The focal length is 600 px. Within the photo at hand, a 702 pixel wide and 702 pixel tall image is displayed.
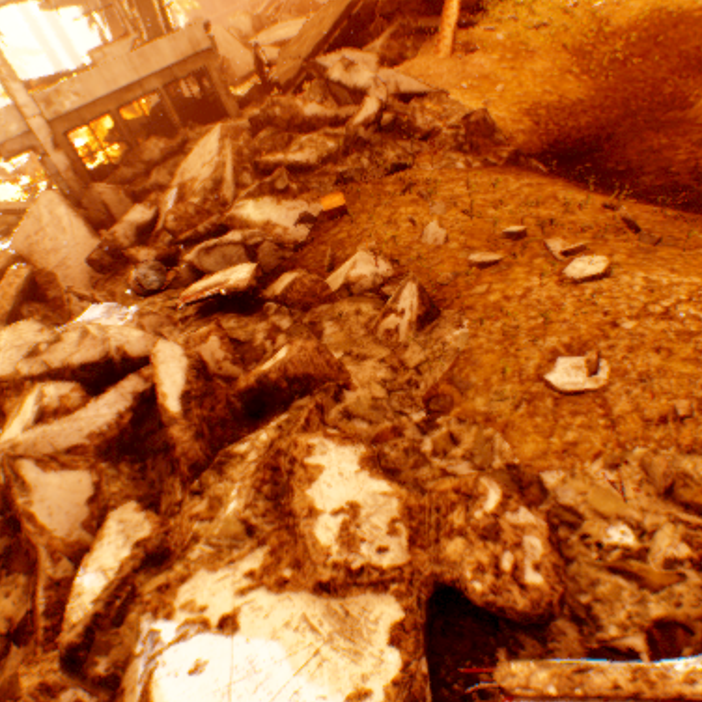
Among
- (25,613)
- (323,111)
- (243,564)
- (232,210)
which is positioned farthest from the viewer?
(323,111)

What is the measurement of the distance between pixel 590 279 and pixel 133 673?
551 cm

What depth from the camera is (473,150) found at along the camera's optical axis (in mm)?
12048

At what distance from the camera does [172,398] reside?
18.7 feet

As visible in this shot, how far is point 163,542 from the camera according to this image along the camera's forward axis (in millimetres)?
5136

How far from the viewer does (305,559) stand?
4.46 meters

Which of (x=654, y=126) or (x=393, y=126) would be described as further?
(x=654, y=126)

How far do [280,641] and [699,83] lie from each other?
1786 cm

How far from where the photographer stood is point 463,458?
17.9 ft

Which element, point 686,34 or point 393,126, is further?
point 686,34

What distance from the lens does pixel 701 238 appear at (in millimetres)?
7338

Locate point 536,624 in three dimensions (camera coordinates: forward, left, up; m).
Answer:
(4.21, -1.25, -1.81)

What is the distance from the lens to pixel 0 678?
4.69 m

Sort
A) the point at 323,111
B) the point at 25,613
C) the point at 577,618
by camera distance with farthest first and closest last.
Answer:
1. the point at 323,111
2. the point at 25,613
3. the point at 577,618

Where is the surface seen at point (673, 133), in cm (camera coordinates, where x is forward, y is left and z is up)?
(1351, -760, 516)

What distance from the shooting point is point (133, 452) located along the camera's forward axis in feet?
20.7

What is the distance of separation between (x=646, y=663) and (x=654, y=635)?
1.06 m

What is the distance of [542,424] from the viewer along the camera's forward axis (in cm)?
545

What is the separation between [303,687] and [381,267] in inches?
214

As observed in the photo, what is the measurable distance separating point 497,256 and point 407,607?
467 cm

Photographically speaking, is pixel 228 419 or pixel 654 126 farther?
pixel 654 126

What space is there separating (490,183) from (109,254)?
27.1 feet

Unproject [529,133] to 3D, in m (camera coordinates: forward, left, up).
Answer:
(13.55, -4.21, 5.16)
